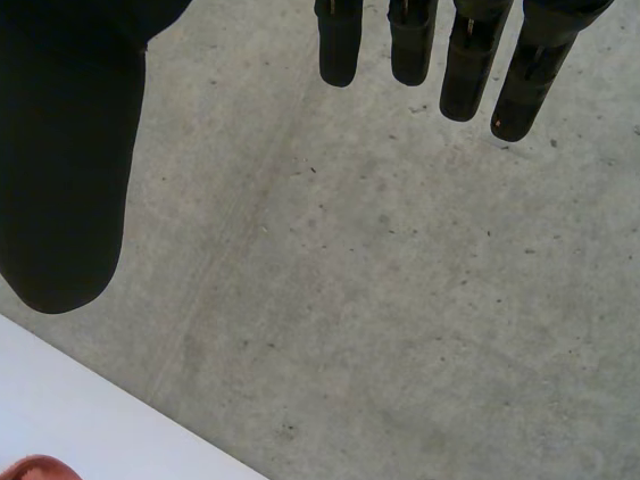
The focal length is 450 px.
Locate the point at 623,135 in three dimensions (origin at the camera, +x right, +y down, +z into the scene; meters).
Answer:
(0.409, -0.140, 0.596)

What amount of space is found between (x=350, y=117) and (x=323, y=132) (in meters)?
0.046

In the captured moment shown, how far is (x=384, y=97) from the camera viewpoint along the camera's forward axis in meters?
0.659

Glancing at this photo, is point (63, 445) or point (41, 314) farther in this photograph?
point (41, 314)

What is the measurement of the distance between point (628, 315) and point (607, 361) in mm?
65

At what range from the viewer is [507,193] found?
0.616 meters

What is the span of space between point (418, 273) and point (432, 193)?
11.4 centimetres

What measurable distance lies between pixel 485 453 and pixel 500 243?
0.920ft

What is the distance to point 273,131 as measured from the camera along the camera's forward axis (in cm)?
68.5

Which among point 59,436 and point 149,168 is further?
point 149,168

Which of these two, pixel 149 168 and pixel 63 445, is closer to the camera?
pixel 63 445

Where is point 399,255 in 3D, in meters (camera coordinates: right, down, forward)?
(0.113, 0.022, 0.634)

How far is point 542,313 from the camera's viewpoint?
1.948ft

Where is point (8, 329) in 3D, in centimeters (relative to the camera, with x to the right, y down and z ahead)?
(-48.9, 14.0, 69.8)

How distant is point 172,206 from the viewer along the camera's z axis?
0.703 metres

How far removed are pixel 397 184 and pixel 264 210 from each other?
0.200 m

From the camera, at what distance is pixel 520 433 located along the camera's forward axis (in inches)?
23.03

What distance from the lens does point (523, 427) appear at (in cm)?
58.5

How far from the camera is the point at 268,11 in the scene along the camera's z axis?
70.4cm

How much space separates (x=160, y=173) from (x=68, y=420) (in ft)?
1.217

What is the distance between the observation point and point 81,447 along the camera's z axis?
528mm
